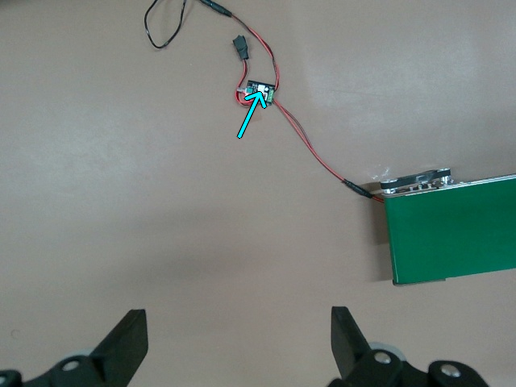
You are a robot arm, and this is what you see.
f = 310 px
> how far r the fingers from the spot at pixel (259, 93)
I'd put it at 0.449 metres.
